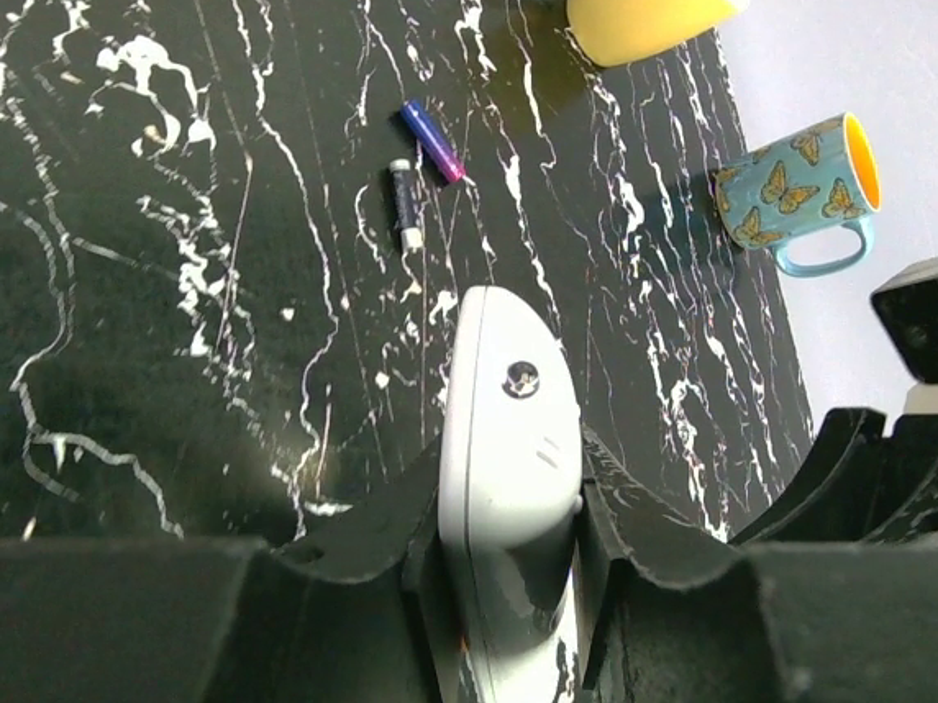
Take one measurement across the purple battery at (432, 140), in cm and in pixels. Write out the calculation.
Physical size ≈ 4.3 cm
Endpoints: (405, 103), (459, 177)
Size in pixels = sqrt((459 - 405)^2 + (177 - 103)^2) = 92 px
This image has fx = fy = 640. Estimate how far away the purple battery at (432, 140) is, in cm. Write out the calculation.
Distance = focal length * physical size / size in pixels = 640 * 4.3 / 92 = 29.9 cm
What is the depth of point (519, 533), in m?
0.09
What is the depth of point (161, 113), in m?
0.23
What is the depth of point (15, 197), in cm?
19.0
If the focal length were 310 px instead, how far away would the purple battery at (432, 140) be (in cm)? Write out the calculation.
Distance = focal length * physical size / size in pixels = 310 * 4.3 / 92 = 14.5 cm
